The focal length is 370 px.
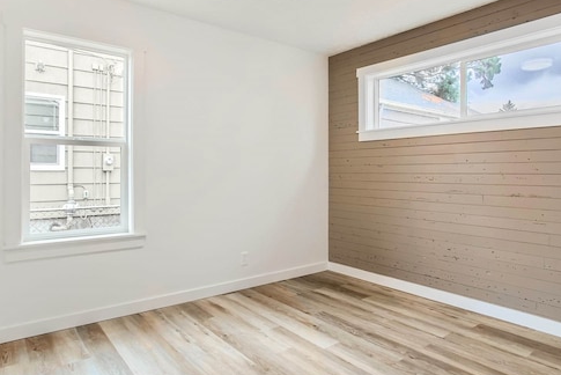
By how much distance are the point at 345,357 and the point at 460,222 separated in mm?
1747

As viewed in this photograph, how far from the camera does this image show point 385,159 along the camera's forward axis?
160 inches

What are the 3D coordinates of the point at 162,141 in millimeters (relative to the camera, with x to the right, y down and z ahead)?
(-1053, -409, 3229)

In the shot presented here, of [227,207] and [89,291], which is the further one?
[227,207]

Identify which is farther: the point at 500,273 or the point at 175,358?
the point at 500,273

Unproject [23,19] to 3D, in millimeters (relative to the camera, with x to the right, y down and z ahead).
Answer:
(-1846, -1210, 2518)

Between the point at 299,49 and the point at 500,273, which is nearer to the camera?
the point at 500,273

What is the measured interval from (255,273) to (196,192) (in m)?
1.12

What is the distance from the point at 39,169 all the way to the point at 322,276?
10.1 ft

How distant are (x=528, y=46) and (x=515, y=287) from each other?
194cm

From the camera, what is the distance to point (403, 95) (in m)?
4.00

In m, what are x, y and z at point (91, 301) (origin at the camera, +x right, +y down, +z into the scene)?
(-1.50, 0.90, 2.90)

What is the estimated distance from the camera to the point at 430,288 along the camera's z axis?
3.70 metres

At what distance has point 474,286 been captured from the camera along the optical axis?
3.39 metres

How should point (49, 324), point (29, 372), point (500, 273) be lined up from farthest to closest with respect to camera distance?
point (500, 273), point (49, 324), point (29, 372)

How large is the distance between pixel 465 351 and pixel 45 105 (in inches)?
138

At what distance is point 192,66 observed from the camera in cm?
339

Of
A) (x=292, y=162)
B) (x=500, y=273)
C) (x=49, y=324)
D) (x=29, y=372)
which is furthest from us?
(x=292, y=162)

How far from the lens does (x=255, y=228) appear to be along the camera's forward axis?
3941 millimetres

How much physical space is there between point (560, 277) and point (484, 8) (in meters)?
2.25

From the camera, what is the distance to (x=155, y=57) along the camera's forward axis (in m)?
3.16

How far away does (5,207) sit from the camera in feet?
8.13

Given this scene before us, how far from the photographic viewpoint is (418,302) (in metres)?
3.58
